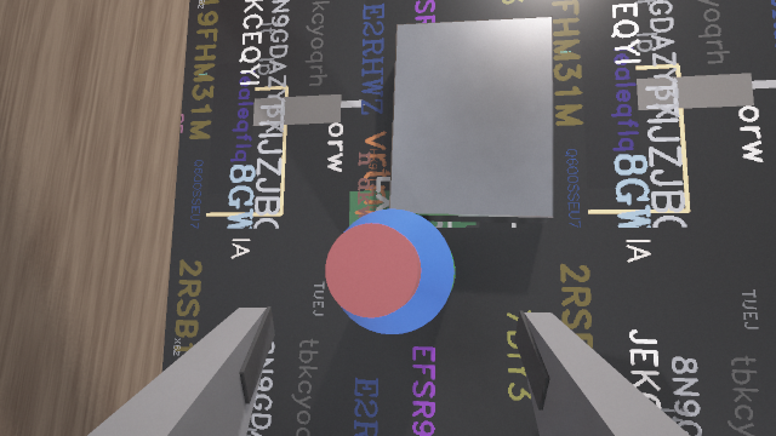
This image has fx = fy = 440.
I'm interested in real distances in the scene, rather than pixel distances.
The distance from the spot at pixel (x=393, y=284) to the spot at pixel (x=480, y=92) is 6.0 inches.
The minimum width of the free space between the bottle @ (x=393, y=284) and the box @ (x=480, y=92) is 0.2 inches.
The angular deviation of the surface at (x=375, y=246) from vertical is 90 degrees.
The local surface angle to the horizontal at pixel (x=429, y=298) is 65 degrees.
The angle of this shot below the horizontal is 78 degrees.
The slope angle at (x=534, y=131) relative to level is 0 degrees.
